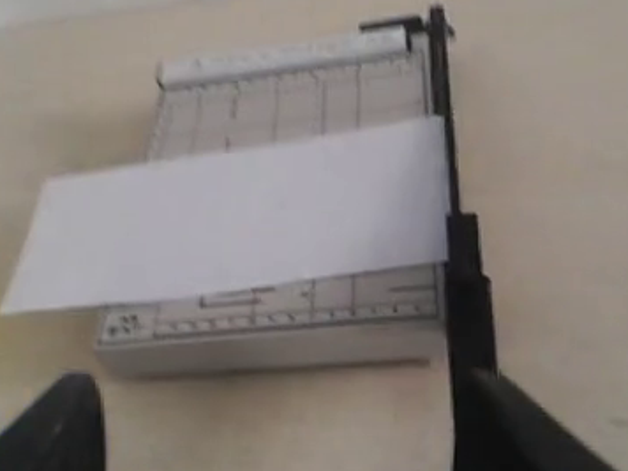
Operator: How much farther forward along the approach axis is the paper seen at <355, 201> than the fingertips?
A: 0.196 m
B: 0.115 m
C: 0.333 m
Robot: C
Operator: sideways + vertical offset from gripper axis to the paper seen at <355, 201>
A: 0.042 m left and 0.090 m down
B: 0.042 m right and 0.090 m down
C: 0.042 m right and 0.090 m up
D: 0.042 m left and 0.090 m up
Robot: B
